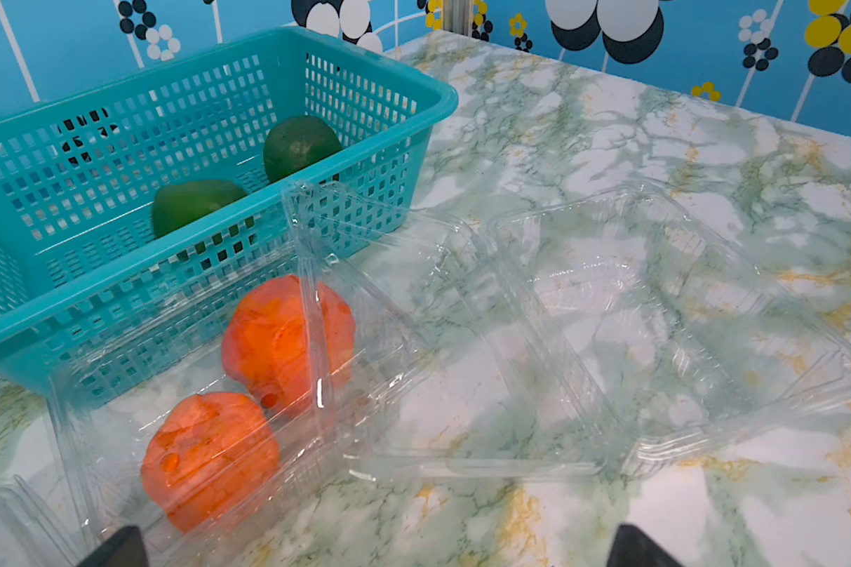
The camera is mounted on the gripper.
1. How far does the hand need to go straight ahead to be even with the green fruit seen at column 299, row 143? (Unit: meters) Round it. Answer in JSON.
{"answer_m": 0.33}
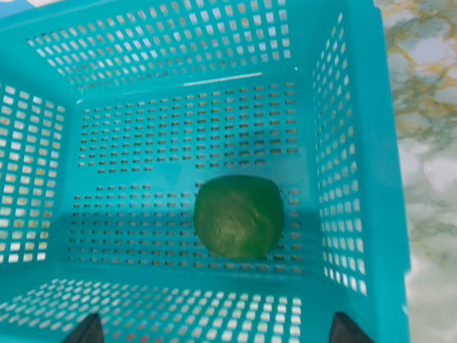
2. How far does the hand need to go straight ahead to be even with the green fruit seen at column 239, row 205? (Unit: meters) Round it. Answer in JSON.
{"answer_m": 0.11}
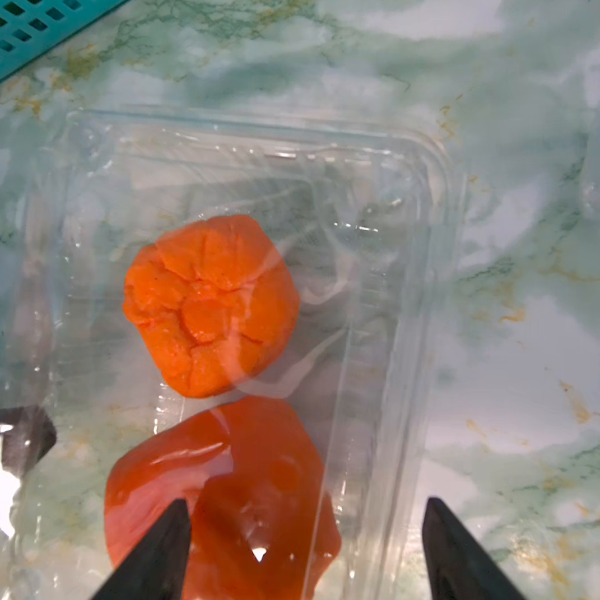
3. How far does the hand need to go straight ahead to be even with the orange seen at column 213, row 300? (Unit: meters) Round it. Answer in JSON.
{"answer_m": 0.06}
